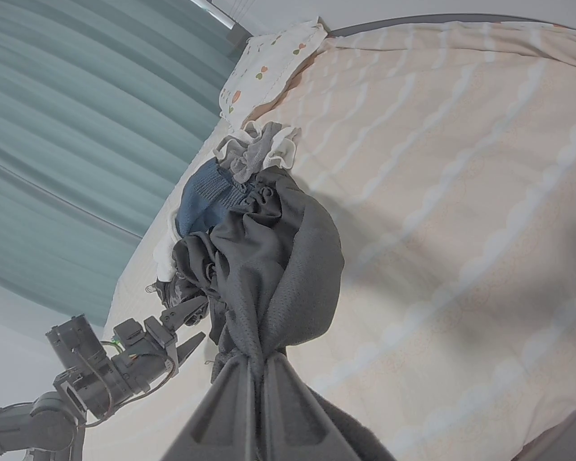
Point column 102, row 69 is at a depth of 985 millimetres.
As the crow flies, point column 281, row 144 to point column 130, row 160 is 1503 millimetres.
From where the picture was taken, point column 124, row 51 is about 990 millimetres away.
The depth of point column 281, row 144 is 427 millimetres.
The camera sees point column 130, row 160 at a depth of 1388 millimetres.
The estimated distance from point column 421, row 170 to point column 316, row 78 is 429 millimetres.
